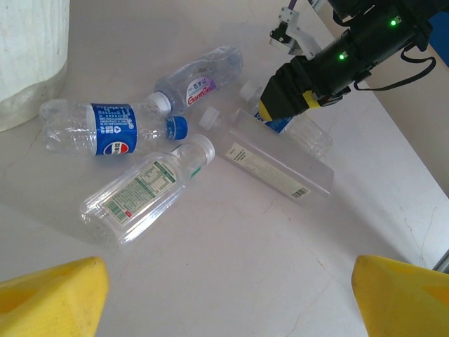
<question>If columns are counted from the image's left edge, is the Pepsi bottle at pixel (105, 128)'s column number minus the pink-label bottle at pixel (200, 81)'s negative or positive?</question>
<answer>negative</answer>
<question>If the camera panned right, would the Pepsi bottle at pixel (105, 128)'s distance from the centre of the view grow?</question>
<answer>yes</answer>
